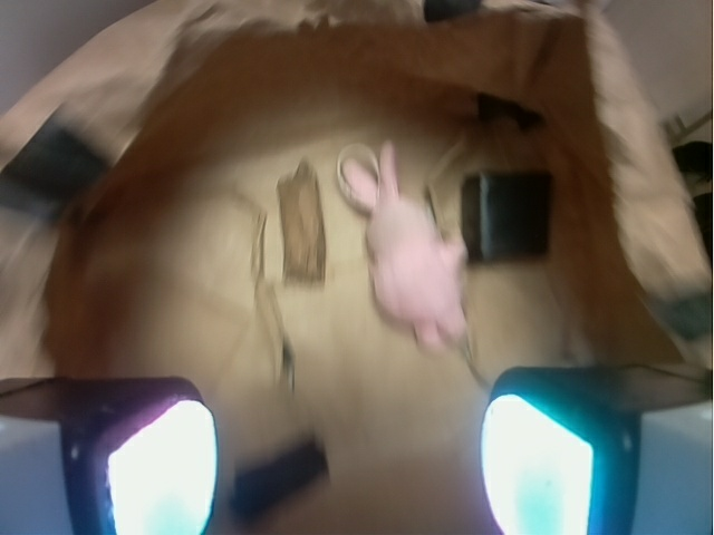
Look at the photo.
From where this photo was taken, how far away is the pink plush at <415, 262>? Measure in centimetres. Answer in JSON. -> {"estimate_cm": 17.4}
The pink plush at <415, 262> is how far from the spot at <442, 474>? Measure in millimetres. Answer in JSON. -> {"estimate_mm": 112}
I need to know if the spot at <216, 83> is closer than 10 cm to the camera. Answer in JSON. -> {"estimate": false}
